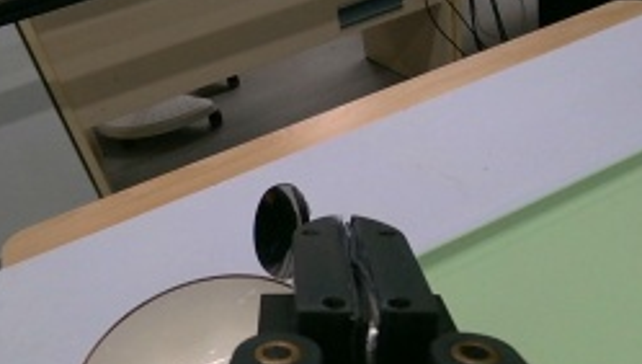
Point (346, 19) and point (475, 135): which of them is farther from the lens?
Point (346, 19).

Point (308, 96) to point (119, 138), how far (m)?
0.67m.

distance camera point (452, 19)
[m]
1.73m.

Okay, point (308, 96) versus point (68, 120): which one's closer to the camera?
Point (68, 120).

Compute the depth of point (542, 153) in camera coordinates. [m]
0.45m.

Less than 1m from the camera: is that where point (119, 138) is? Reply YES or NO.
NO.

